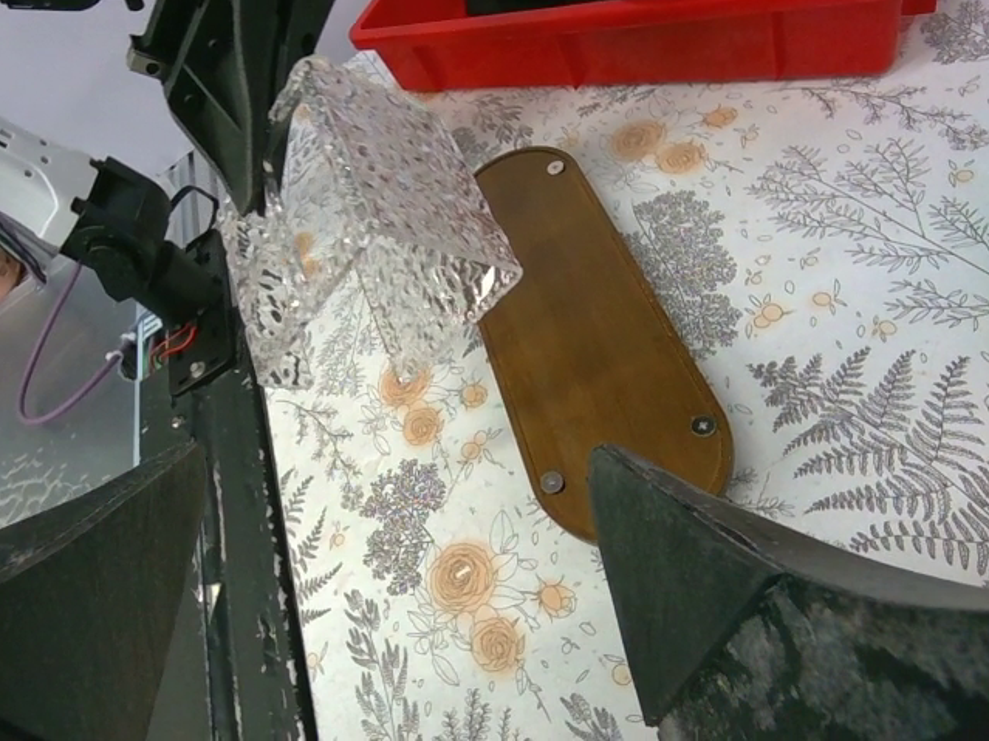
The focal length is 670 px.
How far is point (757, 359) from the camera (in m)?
0.352
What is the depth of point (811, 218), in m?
0.377
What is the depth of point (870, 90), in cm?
39.9
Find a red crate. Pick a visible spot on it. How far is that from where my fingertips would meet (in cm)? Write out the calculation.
Where the fingertips would meet: at (395, 459), depth ≈ 14.9 cm
Red crate: at (622, 40), depth ≈ 46.4 cm
Ahead = object depth − fingertip depth = 46.4 − 14.9 = 31.5 cm
Right of the fingertips ≈ 15.7 cm
Down from the fingertips ≈ -25.3 cm
Straight-line distance = √(ahead² + right² + down²) = √(31.5² + 15.7² + (-25.3)²) = 43.3 cm
